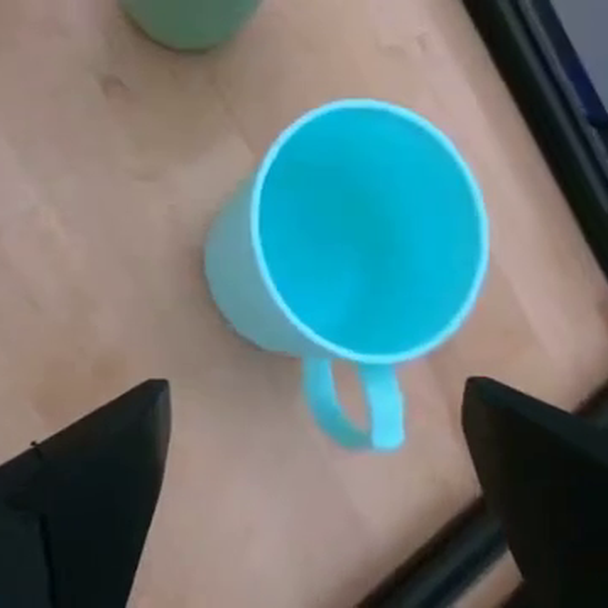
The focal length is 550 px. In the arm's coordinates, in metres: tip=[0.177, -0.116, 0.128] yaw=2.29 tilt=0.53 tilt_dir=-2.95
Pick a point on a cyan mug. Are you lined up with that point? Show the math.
Cyan mug: at (348, 247)
Where the gripper would land: (194, 377)
Gap right in the picture ≈ 0.066 m
Gap up in the picture ≈ 0.059 m
Picture right, in the arm's axes = (cos(yaw), sin(yaw)) = (cos(2.29), sin(2.29)) = (-0.659, 0.752)
Picture up, in the arm's axes = (-sin(yaw), cos(yaw)) = (-0.752, -0.659)
Move = gap right * picture right + gap up * picture up = 0.066 * (-0.659, 0.752) + 0.059 * (-0.752, -0.659) = (-0.088, 0.011) m
Goal = tip + move = (0.177, -0.116) + (-0.088, 0.011) = (0.089, -0.105) m
Distance to move = sqrt((-0.088)^2 + 0.011^2) = 0.089 m
Lined up (within 0.02 m)? 0.089 >= 0.02, so no
